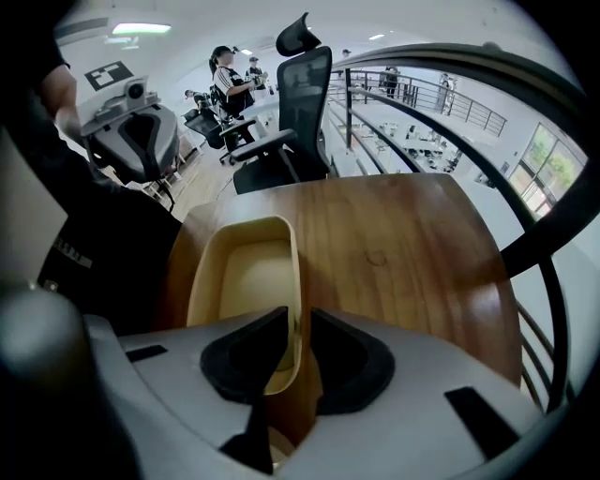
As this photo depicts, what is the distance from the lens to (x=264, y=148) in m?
0.418

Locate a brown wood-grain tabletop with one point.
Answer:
(403, 244)

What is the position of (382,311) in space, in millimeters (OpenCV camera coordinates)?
(91, 80, 132)

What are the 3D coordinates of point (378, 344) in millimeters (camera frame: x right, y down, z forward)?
(35, 47, 50)

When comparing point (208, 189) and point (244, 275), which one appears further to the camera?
point (208, 189)

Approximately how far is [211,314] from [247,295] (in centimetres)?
5.2

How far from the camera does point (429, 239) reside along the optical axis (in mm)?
159

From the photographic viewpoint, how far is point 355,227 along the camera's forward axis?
190mm

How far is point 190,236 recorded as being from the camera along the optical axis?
24.4cm

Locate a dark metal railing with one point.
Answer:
[540,240]

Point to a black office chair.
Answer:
(302, 93)

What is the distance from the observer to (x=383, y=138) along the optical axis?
561 millimetres

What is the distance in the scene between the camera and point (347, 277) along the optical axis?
0.524 feet

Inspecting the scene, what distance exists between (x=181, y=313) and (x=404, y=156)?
81.8 centimetres

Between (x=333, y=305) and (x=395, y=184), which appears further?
(x=395, y=184)

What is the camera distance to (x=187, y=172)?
2.470 m

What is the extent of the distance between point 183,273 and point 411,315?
338mm

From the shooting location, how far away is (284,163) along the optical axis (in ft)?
1.707

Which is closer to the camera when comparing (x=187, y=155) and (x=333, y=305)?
(x=333, y=305)

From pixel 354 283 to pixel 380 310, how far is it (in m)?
0.042
